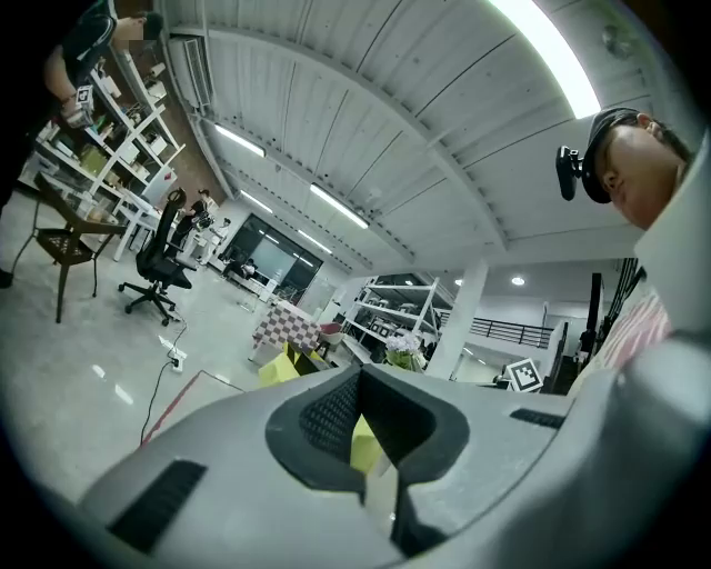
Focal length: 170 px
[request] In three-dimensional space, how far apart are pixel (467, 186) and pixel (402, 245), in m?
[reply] 2.18 metres
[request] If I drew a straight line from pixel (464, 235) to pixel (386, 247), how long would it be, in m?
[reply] 2.05 metres
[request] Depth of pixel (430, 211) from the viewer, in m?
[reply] 2.40 metres
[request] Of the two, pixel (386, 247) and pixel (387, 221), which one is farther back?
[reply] pixel (386, 247)
